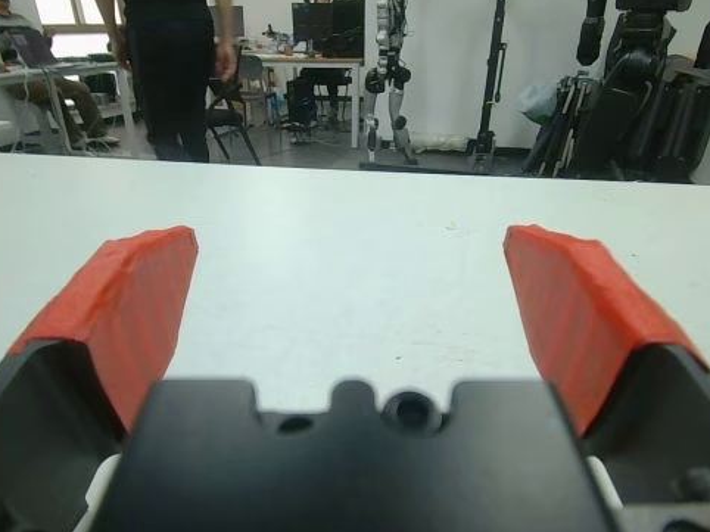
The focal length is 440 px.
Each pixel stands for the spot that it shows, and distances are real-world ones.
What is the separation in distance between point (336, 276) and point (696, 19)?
292.2 centimetres

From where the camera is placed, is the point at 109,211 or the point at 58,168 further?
the point at 58,168

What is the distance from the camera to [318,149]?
12.436 feet

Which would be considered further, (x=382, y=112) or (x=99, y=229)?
(x=382, y=112)

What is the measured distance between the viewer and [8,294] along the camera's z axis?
350mm

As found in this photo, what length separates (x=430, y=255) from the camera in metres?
0.42

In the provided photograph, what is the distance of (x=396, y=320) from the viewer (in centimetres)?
32.0

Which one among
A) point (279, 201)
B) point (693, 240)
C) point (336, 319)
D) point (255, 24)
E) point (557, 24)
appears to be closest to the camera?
point (336, 319)

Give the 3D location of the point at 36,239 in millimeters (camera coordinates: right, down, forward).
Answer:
(-334, -28, 454)

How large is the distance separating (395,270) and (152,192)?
408mm

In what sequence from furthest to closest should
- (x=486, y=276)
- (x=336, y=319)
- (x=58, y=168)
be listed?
(x=58, y=168), (x=486, y=276), (x=336, y=319)

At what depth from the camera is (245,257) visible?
1.369 feet

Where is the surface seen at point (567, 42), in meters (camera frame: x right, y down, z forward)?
(1.478, -1.555, 3.115)

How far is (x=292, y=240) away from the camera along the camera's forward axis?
45.4 centimetres

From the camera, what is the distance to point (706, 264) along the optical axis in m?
0.41

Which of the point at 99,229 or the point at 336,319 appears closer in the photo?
the point at 336,319

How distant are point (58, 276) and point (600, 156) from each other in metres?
2.31

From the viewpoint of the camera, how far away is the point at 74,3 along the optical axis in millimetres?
3911

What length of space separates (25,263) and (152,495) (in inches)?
18.00

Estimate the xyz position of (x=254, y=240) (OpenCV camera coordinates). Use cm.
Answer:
(-10.4, -2.6, 45.4)

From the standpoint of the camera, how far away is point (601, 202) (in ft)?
1.92

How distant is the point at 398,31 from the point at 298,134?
126.9 cm

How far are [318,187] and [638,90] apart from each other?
6.416ft
